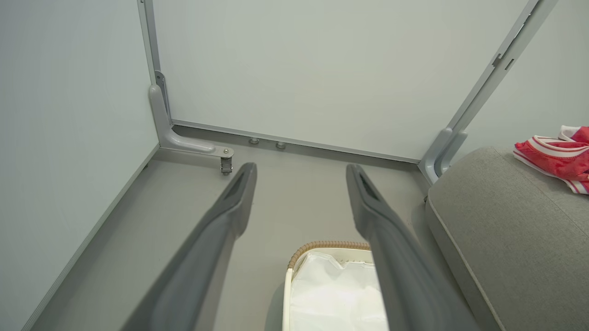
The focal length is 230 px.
which of point <176, 95> and point <296, 317> does the camera see from farther away Answer: point <176, 95>
Q: distance between the small caster at <225, 165> and point <326, 161>? No need to be exact. Answer: 15 inches
If I'm looking through this camera, how far away is the small caster at <225, 165>? No need to be exact. Answer: 27 inches
What's the distance to point <326, 161> from the camera position? No need to be exact. Answer: 34 inches
Which is at a greater distance from the camera, point <83, 57> or point <220, 15>? Answer: point <220, 15>
what depth is point <340, 97> at
No need to be exact. Answer: 28 inches
How far away does point <396, 88> sit from the point where this was shot? No need to be exact. Answer: 27 inches
